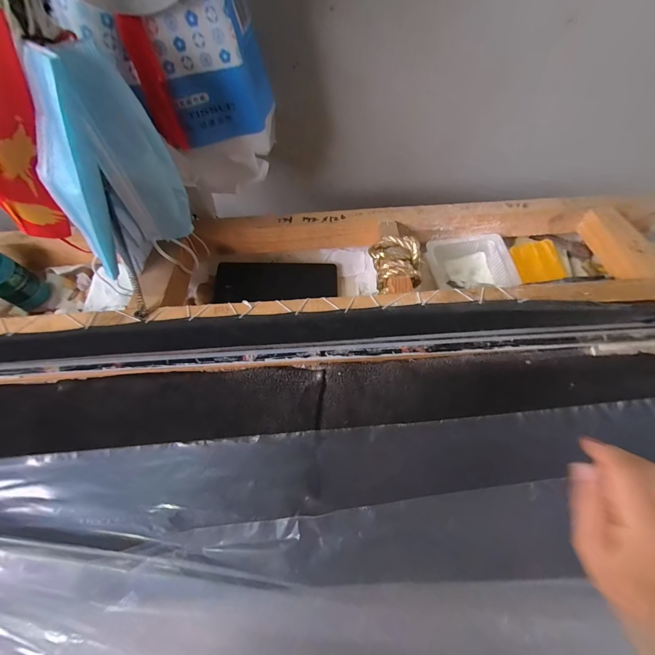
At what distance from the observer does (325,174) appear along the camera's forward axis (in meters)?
0.512

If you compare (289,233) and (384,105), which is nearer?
(289,233)

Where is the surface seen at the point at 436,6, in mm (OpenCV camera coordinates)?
(150, -441, 428)

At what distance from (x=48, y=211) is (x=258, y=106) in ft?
0.733

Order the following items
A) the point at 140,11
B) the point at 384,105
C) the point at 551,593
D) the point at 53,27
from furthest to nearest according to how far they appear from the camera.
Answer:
1. the point at 384,105
2. the point at 551,593
3. the point at 140,11
4. the point at 53,27

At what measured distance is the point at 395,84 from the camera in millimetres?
471

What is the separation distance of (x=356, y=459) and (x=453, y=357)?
166 millimetres

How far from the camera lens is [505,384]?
36.2cm

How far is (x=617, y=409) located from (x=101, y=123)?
570mm

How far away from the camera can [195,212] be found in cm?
39.9

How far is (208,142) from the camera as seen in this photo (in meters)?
0.338

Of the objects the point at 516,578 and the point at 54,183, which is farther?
the point at 516,578

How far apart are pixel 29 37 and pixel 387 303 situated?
0.334 metres

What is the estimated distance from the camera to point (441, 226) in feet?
1.343

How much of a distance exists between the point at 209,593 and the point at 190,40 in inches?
19.54

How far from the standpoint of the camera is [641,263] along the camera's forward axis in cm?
34.1

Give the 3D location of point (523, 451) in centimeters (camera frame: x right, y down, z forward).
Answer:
(20.8, 13.2, 33.1)

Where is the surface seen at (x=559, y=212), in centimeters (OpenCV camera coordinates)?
(30.0, -14.8, 40.3)

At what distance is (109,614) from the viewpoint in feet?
0.916

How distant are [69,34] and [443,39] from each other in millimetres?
470

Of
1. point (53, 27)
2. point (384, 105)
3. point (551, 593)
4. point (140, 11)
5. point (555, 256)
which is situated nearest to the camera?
point (53, 27)

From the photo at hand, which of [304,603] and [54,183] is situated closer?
[54,183]

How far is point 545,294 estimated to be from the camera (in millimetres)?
314
